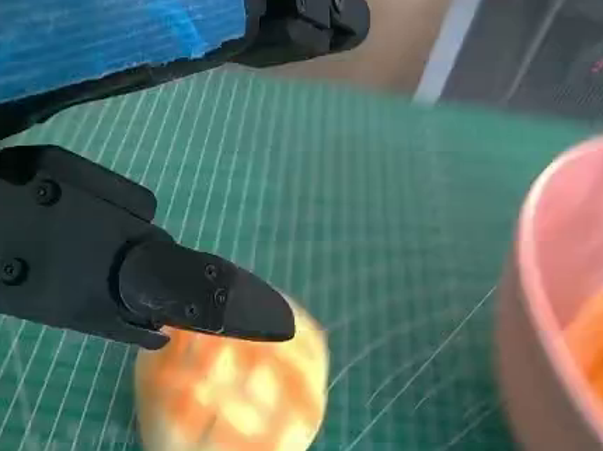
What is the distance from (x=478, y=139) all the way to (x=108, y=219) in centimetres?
34.5

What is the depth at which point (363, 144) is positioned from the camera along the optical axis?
1.195ft

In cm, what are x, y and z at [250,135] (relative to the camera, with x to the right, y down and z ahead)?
(-3.3, -5.8, 35.0)

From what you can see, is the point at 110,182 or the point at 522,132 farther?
the point at 522,132

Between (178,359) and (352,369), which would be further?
(352,369)

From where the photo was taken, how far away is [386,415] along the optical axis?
245 millimetres

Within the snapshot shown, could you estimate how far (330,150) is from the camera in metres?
0.355

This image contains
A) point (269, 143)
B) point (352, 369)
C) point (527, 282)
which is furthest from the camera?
point (269, 143)

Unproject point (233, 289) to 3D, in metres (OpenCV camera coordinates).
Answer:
(-0.014, 0.013, 0.112)

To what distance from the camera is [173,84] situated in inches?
14.59

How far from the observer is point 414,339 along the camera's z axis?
10.74 inches

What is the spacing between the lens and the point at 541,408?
0.572ft

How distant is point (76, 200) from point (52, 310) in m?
0.017

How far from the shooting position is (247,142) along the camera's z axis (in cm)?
34.6

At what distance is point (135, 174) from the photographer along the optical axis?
309 mm

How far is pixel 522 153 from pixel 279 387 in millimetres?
274

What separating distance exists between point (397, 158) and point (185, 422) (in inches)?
9.12

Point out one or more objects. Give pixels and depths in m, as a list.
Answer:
- bowl [543,321]: 0.166 m
- roll [229,415]: 0.185 m
